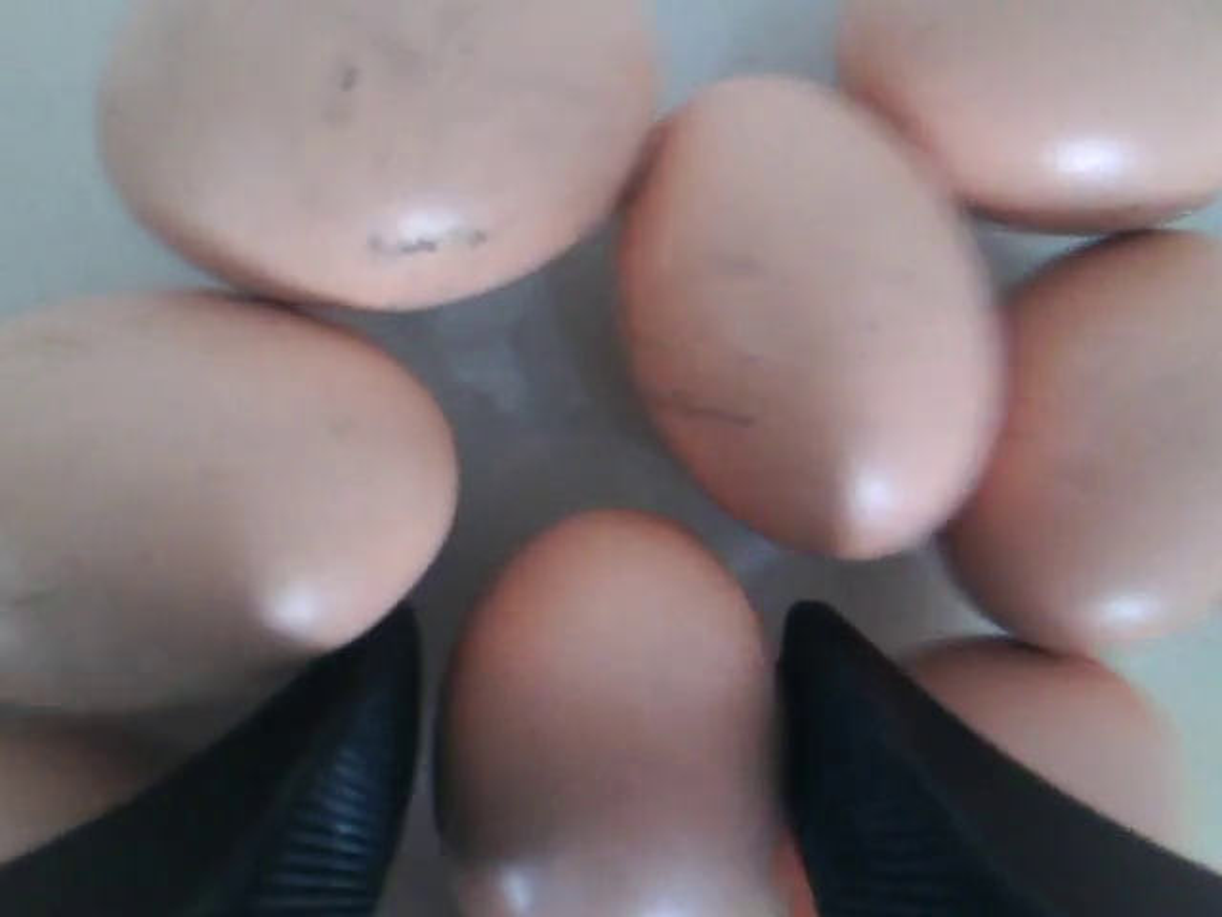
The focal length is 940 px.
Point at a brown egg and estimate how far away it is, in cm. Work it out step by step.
Position in the image: (812, 339)
Edge pixels: (657, 149), (959, 499)
Size in the image = √((959 − 657)² + (499 − 149)²) = 462 px
Real size ≈ 4.9 cm
Depth = focal length × real size / size in the image = 940 × 4.9 / 462 = 10.0 cm
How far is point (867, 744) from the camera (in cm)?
8.9
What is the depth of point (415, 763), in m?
0.116
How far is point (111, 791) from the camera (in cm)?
8.9
